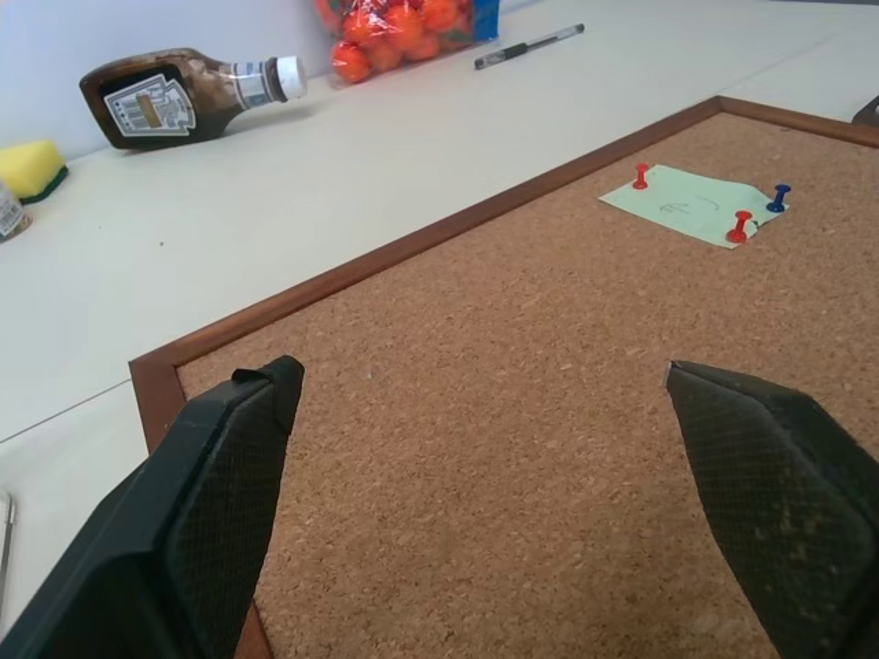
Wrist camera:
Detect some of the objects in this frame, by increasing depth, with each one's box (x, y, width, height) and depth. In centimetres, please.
1. black object: [666, 362, 213, 297]; 6.8 cm
2. cork board: [177, 114, 702, 545]; 17.6 cm
3. red push pin: [727, 210, 26, 34]; 24.4 cm
4. green paper note: [600, 165, 179, 83]; 26.5 cm
5. yellow sponge: [0, 140, 67, 63]; 46.0 cm
6. brown sauce bottle: [80, 48, 226, 102]; 49.2 cm
7. black pen: [474, 23, 111, 47]; 56.1 cm
8. bag of orange fruit: [315, 0, 185, 84]; 56.4 cm

